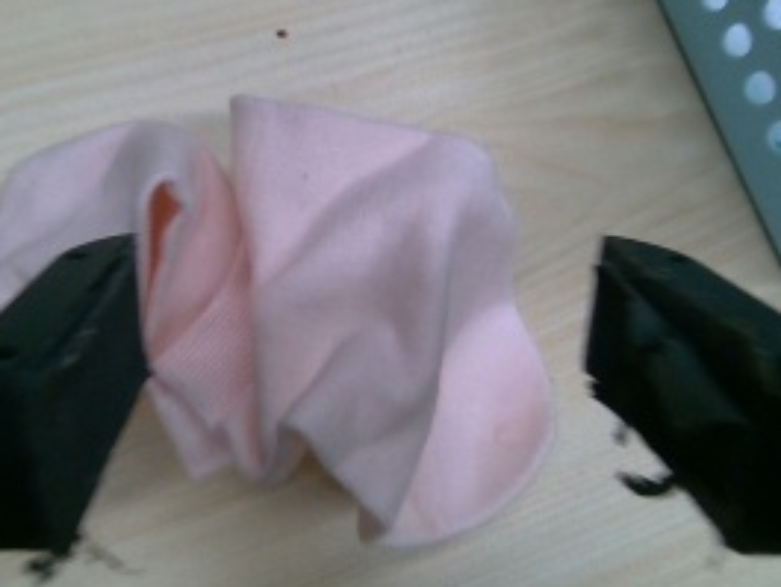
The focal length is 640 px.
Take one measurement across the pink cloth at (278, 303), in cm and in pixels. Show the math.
Physical size ≈ 7.8 cm
Endpoints: (242, 470), (320, 109)
Size in pixels = √((320 − 242)² + (470 − 109)²) = 369 px
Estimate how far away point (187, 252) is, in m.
0.136
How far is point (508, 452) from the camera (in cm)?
17.5
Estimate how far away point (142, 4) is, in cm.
19.3
